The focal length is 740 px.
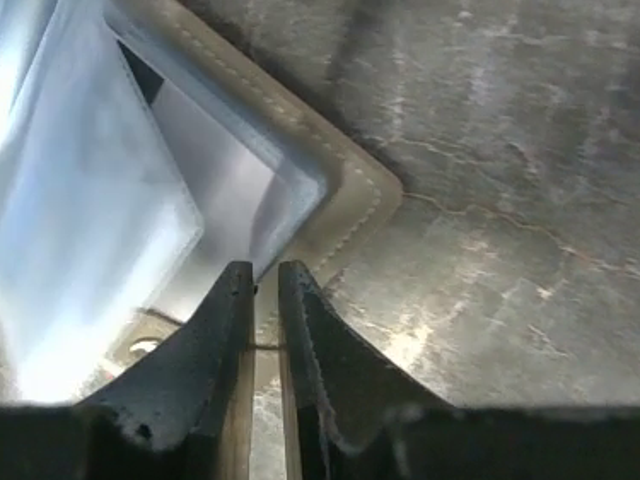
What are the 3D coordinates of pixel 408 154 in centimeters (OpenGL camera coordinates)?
(1.7, 1.7, -14.6)

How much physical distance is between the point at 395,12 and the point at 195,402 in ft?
0.27

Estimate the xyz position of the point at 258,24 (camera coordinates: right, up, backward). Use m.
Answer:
(-0.012, 0.043, -0.144)

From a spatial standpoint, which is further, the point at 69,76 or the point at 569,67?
the point at 69,76

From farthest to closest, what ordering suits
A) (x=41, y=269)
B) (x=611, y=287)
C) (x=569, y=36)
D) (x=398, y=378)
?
(x=41, y=269) > (x=611, y=287) > (x=569, y=36) > (x=398, y=378)

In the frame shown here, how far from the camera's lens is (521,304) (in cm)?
15.4

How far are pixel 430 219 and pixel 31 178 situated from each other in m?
0.09

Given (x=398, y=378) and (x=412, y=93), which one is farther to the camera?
(x=412, y=93)

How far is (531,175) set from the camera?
0.14 metres

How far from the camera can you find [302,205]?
0.16 m

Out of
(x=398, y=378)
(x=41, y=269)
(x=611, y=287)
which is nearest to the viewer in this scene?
(x=398, y=378)

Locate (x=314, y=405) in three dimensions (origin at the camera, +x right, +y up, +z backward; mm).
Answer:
(-1, -17, -78)

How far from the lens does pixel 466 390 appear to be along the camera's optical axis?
6.74 inches

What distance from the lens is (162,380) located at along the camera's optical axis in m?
0.09

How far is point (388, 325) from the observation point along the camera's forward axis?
0.17 metres

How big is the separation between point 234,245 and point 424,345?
4.8 centimetres

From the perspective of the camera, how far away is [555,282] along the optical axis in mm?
148

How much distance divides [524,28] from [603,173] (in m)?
0.03

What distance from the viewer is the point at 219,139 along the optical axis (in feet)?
0.52

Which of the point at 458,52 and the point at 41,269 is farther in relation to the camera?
the point at 41,269

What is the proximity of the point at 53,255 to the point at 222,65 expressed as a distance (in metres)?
0.06

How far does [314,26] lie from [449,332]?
0.236 feet

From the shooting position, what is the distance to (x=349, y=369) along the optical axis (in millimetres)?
90
